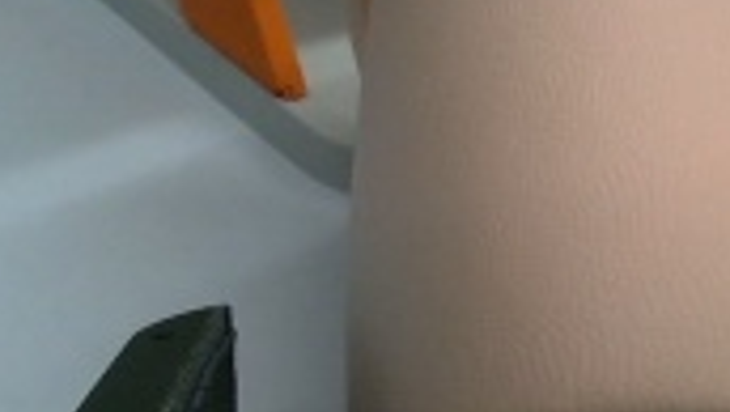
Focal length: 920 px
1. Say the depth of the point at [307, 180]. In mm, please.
206 mm
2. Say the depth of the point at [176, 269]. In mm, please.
181 mm
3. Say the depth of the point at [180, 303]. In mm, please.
173 mm
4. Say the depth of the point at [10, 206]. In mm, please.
189 mm
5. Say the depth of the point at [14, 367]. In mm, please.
157 mm
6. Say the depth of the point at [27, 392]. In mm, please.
153 mm
